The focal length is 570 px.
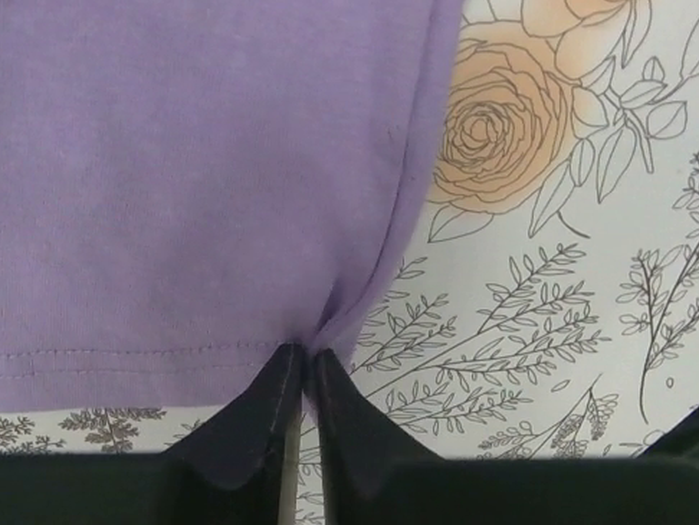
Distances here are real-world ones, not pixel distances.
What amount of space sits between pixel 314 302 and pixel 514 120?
2.43 inches

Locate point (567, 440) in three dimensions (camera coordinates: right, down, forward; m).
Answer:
(0.069, 0.056, 0.180)

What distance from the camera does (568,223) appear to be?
14.0 cm

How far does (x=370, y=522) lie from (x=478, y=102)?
9.8 centimetres

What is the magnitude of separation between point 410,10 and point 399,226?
45 millimetres

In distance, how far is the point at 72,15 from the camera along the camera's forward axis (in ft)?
0.338

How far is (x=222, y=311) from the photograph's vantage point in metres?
0.139

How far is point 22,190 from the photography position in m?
0.117

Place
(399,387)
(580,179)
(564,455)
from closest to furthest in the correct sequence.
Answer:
(580,179)
(399,387)
(564,455)

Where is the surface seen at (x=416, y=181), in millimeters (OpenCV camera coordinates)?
(15, -18, 127)

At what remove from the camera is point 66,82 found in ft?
0.357

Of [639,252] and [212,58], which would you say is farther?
[639,252]

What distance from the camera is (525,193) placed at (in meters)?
0.135

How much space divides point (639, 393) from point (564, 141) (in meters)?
0.088

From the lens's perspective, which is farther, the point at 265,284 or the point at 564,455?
the point at 564,455

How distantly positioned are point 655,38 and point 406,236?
0.211 feet

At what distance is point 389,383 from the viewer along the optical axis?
0.522 ft

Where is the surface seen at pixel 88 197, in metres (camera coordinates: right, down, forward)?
(-0.057, -0.014, 0.120)

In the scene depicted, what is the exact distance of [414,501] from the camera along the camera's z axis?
0.039 meters

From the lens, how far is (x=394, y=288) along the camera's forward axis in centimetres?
14.4

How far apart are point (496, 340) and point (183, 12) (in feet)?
0.363

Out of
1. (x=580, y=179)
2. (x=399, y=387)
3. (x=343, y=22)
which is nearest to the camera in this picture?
(x=343, y=22)
